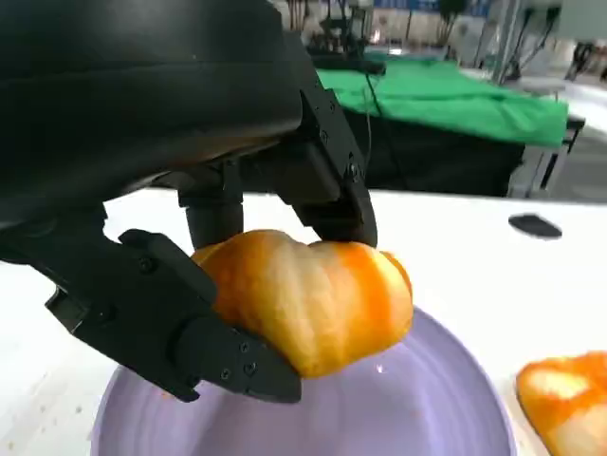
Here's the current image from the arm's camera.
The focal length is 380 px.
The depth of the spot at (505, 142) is 634 millimetres.
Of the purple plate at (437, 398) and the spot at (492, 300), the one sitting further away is the spot at (492, 300).
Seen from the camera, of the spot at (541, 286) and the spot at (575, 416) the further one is the spot at (541, 286).
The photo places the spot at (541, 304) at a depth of 304 millimetres.
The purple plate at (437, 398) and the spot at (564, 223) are 353 millimetres apart.
